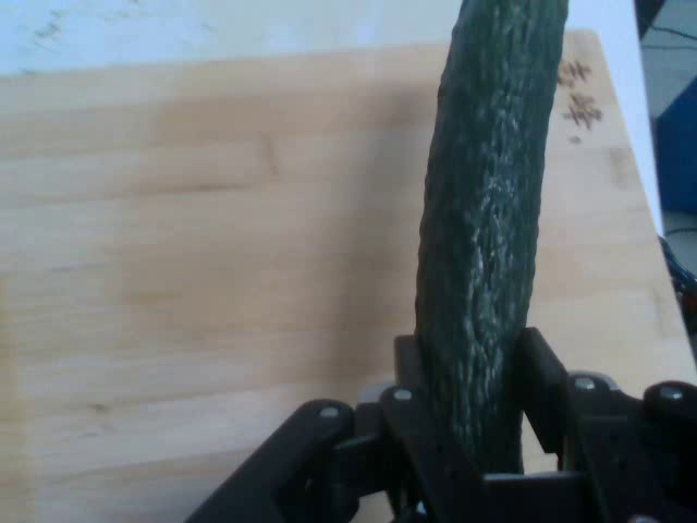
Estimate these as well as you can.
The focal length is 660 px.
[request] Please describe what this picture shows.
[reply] A black gripper holds a dark green cucumber above a light wooden board resting on a white surface.
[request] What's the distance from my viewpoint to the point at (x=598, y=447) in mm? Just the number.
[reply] 108
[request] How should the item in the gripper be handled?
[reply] It should be held firmly but gently to avoid bruising or snapping it.
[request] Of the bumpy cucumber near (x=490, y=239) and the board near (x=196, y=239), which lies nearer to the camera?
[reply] bumpy cucumber
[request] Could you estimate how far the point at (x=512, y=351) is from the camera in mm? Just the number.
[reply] 173
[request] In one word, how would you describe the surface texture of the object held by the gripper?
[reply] Bumpy
